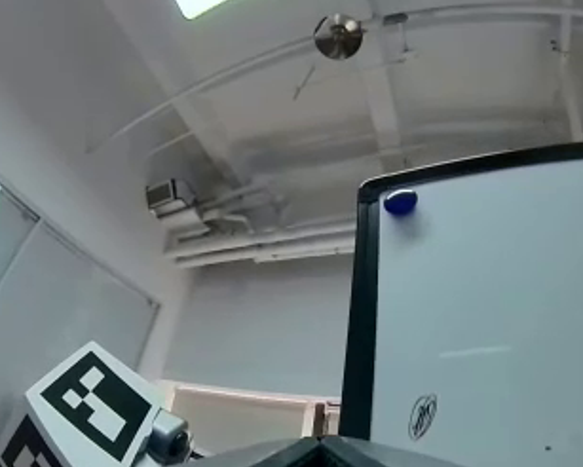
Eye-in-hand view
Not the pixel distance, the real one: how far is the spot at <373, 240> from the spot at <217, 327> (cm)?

Measured in 3D, the distance from the spot at <373, 240> to the spot at <217, 327> is 234 centimetres.

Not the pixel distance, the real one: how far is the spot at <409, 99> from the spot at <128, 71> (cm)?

Measured in 3D, the distance from the spot at <409, 99> to the spot at <128, 71> is 219 centimetres.

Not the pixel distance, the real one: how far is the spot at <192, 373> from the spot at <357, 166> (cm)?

Measured in 3D, the distance from the spot at <192, 373> to the spot at <357, 166> is 220 centimetres.

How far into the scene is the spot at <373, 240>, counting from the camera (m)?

The spot at <373, 240> appears at a camera distance of 0.23 metres.

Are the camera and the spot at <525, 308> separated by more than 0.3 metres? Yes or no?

no

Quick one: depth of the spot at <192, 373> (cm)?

The z-distance from the camera to the spot at <192, 373> is 214 centimetres.

